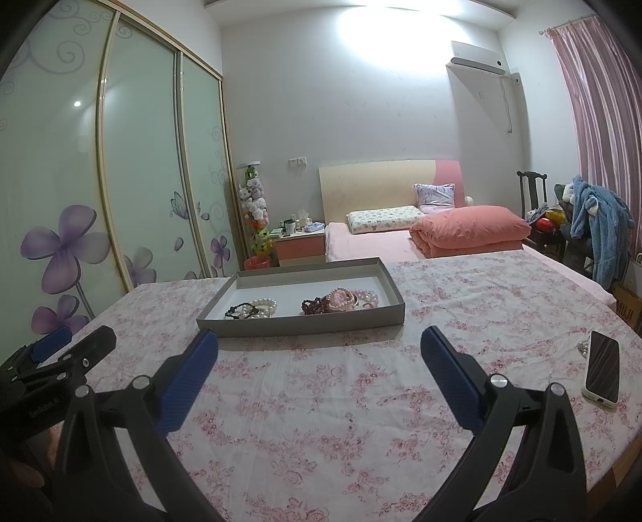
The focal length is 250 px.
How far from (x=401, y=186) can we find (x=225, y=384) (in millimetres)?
2367

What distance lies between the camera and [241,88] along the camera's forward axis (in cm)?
204.1

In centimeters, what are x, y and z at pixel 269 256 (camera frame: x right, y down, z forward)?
(-48.2, -5.0, 235.0)

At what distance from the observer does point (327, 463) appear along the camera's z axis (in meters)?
0.161

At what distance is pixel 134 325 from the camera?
41.5cm

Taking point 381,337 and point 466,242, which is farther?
point 466,242

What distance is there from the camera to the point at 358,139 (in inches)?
87.03

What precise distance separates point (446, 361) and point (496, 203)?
310.4 cm

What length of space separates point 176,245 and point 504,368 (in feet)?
5.530

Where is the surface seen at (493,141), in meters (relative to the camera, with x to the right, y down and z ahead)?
(2.018, -1.405, 2.085)

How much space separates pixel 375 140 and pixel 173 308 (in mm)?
2342

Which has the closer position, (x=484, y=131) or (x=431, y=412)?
(x=431, y=412)

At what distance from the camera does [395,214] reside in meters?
2.066

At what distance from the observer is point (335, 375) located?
10.66 inches

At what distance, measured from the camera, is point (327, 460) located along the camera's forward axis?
0.165m

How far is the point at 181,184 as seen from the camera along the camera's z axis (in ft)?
4.879

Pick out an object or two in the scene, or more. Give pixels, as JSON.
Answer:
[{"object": "phone", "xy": [602, 368]}]

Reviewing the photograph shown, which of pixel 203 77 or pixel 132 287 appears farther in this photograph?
pixel 203 77
